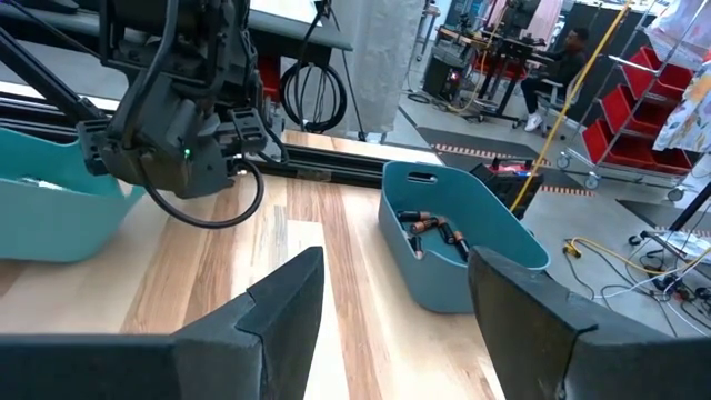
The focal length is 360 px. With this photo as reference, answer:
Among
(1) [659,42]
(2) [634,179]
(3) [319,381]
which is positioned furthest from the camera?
(2) [634,179]

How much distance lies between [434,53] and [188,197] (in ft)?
14.896

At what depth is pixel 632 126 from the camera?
3.138 metres

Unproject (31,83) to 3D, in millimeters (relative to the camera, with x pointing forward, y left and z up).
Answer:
(405, 373, 134)

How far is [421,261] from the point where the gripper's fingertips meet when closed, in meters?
0.249

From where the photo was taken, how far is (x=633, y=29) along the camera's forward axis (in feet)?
10.434

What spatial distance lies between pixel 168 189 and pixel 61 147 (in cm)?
16.1

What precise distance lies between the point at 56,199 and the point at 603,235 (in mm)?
3118

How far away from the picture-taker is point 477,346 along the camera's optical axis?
1.155 ft

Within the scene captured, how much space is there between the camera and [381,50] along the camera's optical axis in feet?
6.696

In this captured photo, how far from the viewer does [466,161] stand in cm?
310.2

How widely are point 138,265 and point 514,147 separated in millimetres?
3950

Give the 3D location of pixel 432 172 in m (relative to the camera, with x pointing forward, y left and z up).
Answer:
(0.503, -0.102, 0.041)

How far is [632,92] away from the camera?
307.3 centimetres

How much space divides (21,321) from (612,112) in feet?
13.161

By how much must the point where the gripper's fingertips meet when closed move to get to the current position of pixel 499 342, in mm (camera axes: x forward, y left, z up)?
(-24, -23, -15)

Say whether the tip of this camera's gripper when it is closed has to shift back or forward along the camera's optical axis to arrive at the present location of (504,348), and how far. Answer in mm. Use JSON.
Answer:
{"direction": "back", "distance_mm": 26}

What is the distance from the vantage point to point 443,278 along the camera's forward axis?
1.118 feet

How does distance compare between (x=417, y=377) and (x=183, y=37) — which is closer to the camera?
(x=183, y=37)

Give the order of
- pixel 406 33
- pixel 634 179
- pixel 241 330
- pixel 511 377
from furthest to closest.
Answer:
pixel 634 179
pixel 406 33
pixel 511 377
pixel 241 330

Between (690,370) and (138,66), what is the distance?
317mm

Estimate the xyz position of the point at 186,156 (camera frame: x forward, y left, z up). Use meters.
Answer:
(0.272, 0.132, 0.035)

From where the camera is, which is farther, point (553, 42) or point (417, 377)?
point (553, 42)

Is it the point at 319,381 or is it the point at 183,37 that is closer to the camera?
the point at 183,37

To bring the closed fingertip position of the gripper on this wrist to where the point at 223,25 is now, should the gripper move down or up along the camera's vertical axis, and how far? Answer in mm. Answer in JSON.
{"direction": "up", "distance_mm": 145}

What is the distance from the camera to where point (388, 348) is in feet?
1.066

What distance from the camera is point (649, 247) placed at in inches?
99.70
